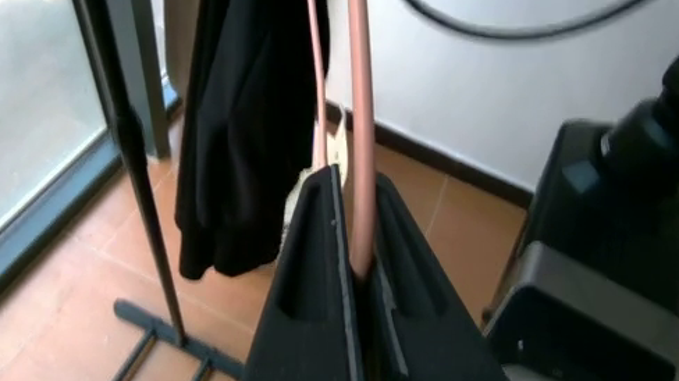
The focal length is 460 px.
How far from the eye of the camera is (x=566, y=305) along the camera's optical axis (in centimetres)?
40.2

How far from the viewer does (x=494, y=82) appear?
4.643 ft

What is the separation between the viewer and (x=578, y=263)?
430mm

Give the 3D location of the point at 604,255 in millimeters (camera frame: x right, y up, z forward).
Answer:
(251, -62, 443)

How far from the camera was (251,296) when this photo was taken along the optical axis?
49.82 inches

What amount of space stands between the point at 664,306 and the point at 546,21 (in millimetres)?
995

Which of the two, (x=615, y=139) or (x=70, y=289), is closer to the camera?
(x=615, y=139)

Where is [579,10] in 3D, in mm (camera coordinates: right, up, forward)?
(592, 446, 1167)

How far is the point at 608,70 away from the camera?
1.252 m

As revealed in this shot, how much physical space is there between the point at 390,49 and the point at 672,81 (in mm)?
1128

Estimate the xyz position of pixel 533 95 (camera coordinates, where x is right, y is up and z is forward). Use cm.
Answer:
(57.5, 28.3, 139.3)

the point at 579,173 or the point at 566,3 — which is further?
the point at 566,3

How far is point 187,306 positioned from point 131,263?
19.7 centimetres

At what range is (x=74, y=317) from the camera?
43.20 inches

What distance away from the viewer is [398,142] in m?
1.708

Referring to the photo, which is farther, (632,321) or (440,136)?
(440,136)

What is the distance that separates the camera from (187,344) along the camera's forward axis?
3.651 feet

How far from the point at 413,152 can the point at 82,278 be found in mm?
1162

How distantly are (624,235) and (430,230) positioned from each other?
107.0cm

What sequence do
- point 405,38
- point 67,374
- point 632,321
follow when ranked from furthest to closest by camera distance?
point 405,38 > point 67,374 > point 632,321

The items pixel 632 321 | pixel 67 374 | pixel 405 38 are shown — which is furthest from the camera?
pixel 405 38

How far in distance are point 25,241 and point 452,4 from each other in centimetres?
132.7

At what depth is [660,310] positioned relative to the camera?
0.419 meters
